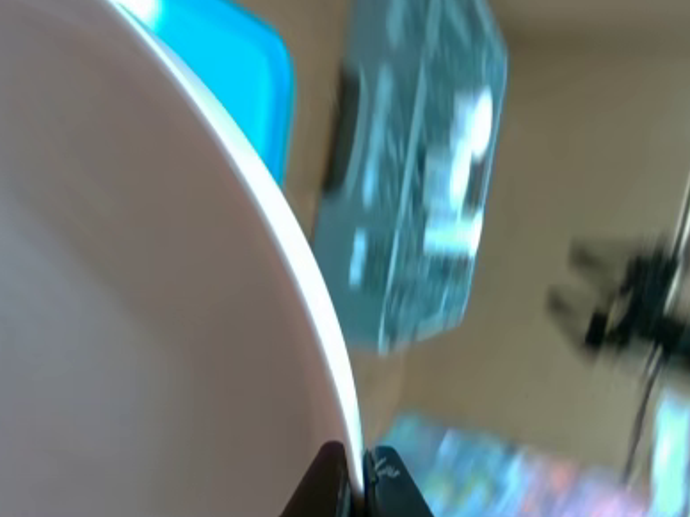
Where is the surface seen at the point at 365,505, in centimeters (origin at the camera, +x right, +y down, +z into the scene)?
(0.3, 3.4, 7.9)

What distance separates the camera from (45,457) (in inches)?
4.54

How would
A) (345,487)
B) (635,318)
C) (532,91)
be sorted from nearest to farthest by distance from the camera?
(345,487), (635,318), (532,91)

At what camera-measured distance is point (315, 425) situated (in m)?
0.104

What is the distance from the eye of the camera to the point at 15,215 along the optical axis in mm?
111

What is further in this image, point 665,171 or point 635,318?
point 665,171

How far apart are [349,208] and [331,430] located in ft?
1.933

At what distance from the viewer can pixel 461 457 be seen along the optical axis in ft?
3.735

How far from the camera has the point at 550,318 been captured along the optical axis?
1072mm

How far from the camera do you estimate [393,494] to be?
72mm

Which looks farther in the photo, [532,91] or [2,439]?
[532,91]

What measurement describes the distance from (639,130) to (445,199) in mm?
413

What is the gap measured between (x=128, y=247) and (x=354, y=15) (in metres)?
0.636

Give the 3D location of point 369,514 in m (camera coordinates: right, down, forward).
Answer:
(0.003, 0.033, 0.074)

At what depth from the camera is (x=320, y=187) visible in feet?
2.268

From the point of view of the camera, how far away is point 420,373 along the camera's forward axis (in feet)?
3.832

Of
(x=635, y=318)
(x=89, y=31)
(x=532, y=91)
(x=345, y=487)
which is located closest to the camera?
(x=345, y=487)

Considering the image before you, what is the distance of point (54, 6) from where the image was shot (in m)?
0.098

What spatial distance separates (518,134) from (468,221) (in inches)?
9.21

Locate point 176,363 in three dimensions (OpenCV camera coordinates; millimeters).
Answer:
(-32, 20, 111)

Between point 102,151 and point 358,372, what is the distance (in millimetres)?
847

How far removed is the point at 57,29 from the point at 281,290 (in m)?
0.059

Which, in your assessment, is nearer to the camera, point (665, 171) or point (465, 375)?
point (665, 171)
